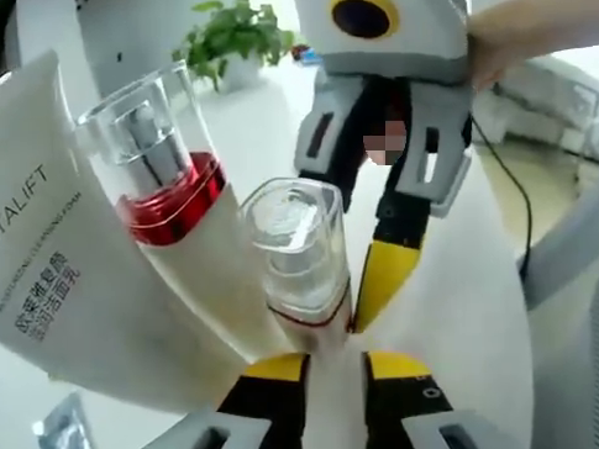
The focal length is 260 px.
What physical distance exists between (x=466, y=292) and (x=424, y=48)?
166mm

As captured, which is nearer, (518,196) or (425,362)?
(425,362)

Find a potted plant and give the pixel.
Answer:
(236, 36)

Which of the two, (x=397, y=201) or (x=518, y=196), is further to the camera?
(x=518, y=196)

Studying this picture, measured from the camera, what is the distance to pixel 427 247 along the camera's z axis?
0.655 feet

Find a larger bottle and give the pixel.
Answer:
[162, 173]

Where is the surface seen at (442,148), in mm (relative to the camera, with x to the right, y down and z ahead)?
(62, -34, 100)

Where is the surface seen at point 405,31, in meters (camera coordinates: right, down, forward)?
(0.039, -0.078, 0.077)

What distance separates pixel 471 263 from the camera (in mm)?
178

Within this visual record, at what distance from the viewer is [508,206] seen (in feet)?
4.04

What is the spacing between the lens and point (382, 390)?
70 mm

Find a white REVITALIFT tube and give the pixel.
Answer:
(29, 258)

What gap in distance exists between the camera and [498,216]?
0.20 m

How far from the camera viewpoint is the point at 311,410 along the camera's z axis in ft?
0.42

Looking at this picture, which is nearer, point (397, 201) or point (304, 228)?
point (304, 228)

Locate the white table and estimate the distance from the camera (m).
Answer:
(472, 295), 0.159 m

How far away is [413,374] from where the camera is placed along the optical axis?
0.08 m

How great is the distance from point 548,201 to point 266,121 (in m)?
1.87

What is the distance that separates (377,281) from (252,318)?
2.37 inches

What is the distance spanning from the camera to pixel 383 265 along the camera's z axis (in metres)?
0.11

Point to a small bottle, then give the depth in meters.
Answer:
[294, 253], 0.066 meters
